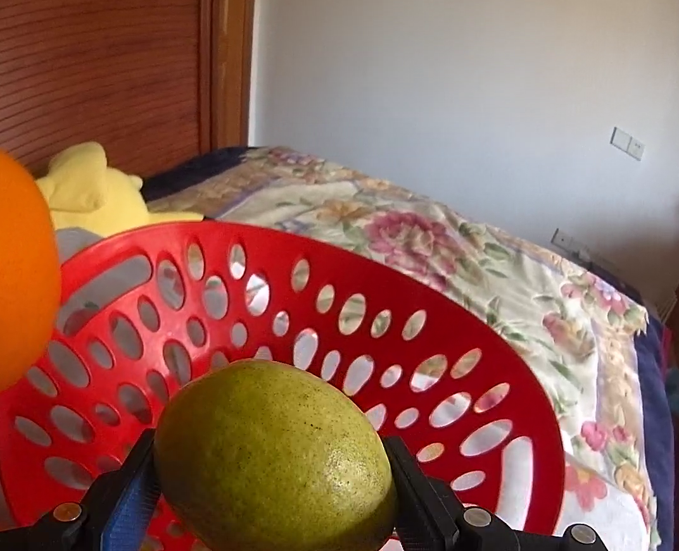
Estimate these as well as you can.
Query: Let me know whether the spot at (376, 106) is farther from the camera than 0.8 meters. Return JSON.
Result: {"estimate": true}
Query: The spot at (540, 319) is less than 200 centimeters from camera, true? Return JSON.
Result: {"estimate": true}
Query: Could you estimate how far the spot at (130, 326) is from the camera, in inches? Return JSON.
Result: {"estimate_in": 7.7}
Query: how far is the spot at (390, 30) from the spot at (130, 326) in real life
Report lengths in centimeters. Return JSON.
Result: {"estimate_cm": 187.0}
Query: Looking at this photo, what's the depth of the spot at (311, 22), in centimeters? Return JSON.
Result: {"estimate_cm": 169.2}
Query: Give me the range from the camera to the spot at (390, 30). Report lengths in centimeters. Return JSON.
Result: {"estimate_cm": 158.0}
